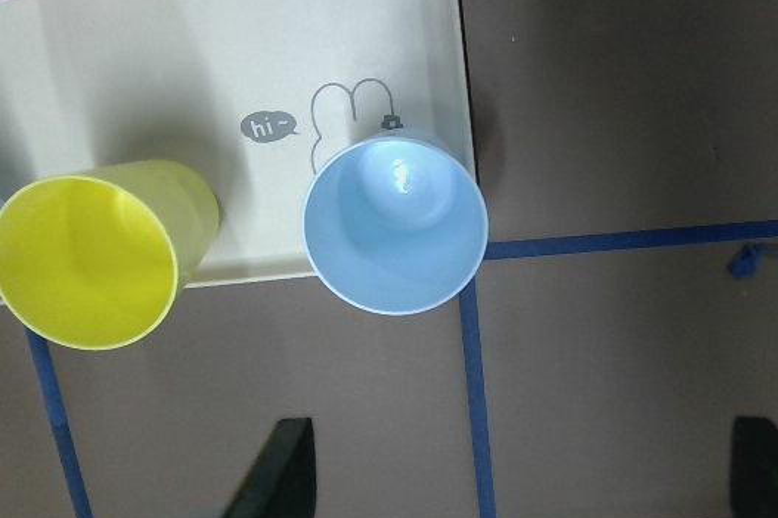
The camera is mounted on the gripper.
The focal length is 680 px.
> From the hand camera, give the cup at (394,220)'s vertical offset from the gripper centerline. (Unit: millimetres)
up: 16
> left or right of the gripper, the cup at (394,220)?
left
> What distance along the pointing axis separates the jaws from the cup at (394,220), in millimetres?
202
